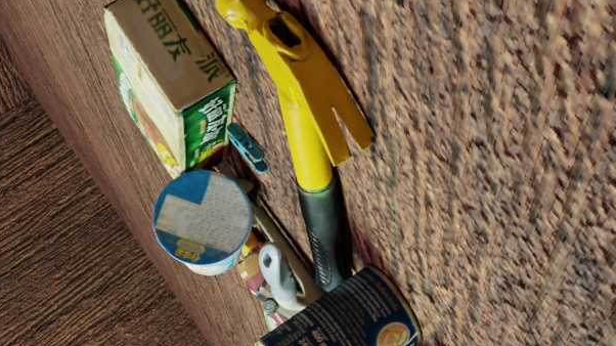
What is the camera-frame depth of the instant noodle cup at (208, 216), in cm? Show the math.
Edge pixels: (202, 169), (202, 275)
Actual span across the line of sight ~ 10.9 cm
Apparent span = 275 - 169 = 106 px
Focal length ~ 940 px
Depth = focal length * actual span / apparent span = 940 * 10.9 / 106 = 96.7 cm
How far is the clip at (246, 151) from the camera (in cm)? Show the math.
Edge pixels: (229, 124), (267, 171)
Actual span across the line of sight ~ 5.5 cm
Apparent span = sqrt((267 - 229)**2 + (171 - 124)**2) = 60 px
Depth = focal length * actual span / apparent span = 940 * 5.5 / 60 = 86.2 cm
